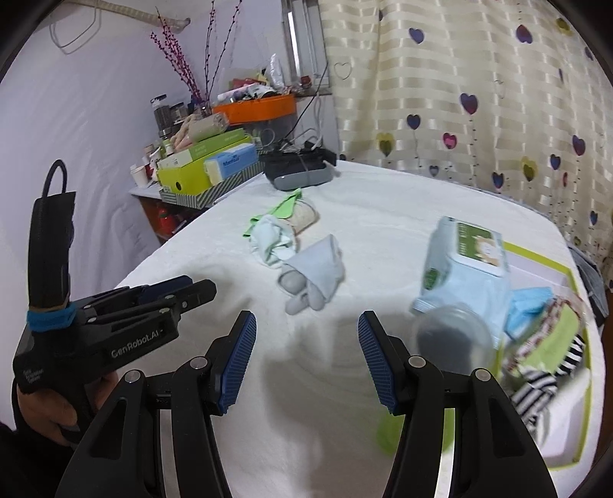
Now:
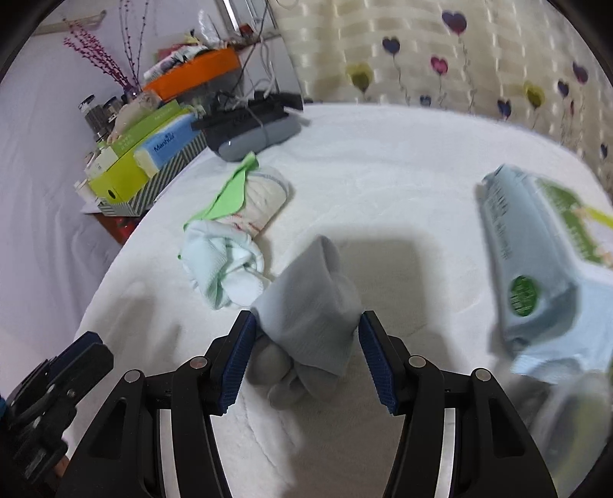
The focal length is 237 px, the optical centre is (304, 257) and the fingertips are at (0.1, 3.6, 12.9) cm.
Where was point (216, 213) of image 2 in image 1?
[276, 215]
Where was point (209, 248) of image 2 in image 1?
[271, 231]
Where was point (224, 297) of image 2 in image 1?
[271, 259]
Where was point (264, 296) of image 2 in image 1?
[295, 256]
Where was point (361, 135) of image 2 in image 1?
[371, 190]
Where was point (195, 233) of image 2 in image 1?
[266, 221]
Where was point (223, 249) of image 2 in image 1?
[278, 233]
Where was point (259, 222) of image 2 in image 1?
[297, 227]
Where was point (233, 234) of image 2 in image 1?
[285, 227]
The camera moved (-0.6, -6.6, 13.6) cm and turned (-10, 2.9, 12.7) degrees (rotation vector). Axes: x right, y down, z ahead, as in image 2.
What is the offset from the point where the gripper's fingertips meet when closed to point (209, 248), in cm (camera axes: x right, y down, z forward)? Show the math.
Match in image 1: (271, 231)
Lens distortion: small
Corrected for the turn = (271, 231) rotated by (10, -2.9, -12.7) degrees = (248, 198)
Parallax in y = 198 - 248 = -50 px
Pixels from centre = 198 - 257 = -59 px
Depth = (focal length * move down - pixels from centre * move ahead) / parallax = (237 * (-6.6) - (-59) * 13.6) / (-50) = (-1564.2 - (-802.4)) / (-50) = -761.8 / (-50) = 15.2 cm
Right of the camera: about -6.5 cm
Down from the camera: about -0.6 cm
Offset = (right, down, depth) - fingertips = (-6.5, -0.6, 15.2) - (0.1, 3.6, 12.9) = (-6.6, -4.2, 2.3) cm
Between the fingers? no
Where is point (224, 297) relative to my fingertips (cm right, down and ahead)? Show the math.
Match in image 1: (271, 259)
Lens distortion: small
Corrected for the turn = (271, 259) rotated by (10, -2.9, -12.7) degrees = (255, 226)
Parallax in y = 226 - 297 = -71 px
Pixels from centre = 226 - 257 = -31 px
Depth = (focal length * move down - pixels from centre * move ahead) / parallax = (237 * (-6.6) - (-31) * 13.6) / (-71) = (-1564.2 - (-421.6)) / (-71) = -1142.6 / (-71) = 16.1 cm
Right of the camera: about -5.8 cm
Down from the camera: about 2.9 cm
Offset = (right, down, depth) - fingertips = (-5.8, 2.9, 16.1) - (0.1, 3.6, 12.9) = (-5.9, -0.7, 3.2) cm
Between the fingers? no
